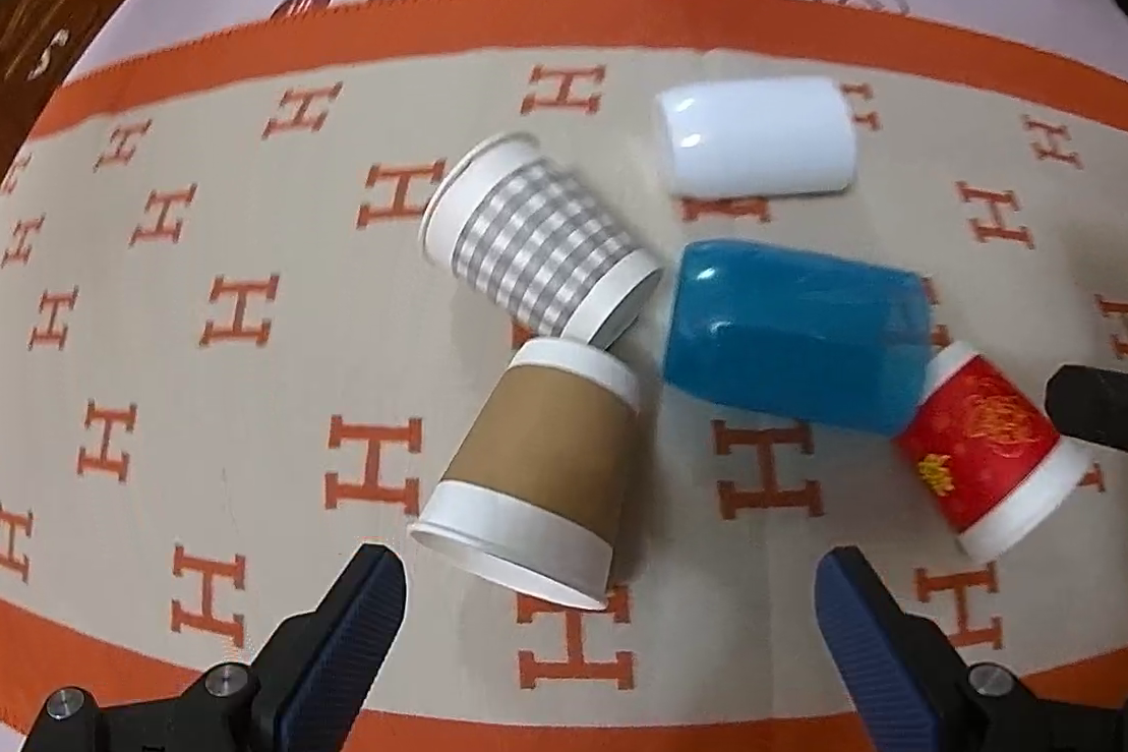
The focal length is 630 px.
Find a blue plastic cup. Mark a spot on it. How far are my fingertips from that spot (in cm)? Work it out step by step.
Where the fingertips would meet: at (612, 541), depth ≈ 13.1 cm
Blue plastic cup: at (789, 333), depth ≈ 23.1 cm
Ahead = object depth - fingertip depth = 23.1 - 13.1 = 10.0 cm
Right of the fingertips ≈ 6.7 cm
Down from the fingertips ≈ -5.2 cm
Total distance = sqrt(ahead^2 + right^2 + down^2) = sqrt(10.0^2 + 6.7^2 + (-5.2)^2) = 13.1 cm
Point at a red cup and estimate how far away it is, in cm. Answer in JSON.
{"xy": [982, 448], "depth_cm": 21.1}
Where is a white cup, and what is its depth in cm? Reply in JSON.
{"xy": [744, 135], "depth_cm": 27.8}
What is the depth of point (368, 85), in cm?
35.6
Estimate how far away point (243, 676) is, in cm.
7.3
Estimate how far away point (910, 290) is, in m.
0.233
